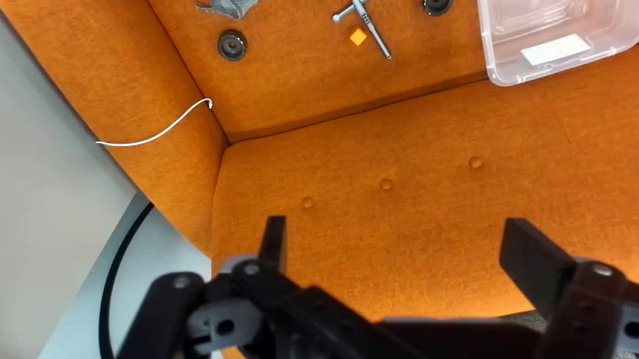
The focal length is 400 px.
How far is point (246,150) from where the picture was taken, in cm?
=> Roughly 107.0 centimetres from the viewpoint.
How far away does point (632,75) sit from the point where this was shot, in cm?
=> Close to 80.7 centimetres.
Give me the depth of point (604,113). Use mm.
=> About 776 millimetres.
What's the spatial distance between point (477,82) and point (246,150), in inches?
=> roughly 23.8 inches
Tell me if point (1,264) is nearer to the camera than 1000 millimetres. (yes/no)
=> yes
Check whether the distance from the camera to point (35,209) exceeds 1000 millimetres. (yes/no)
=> no
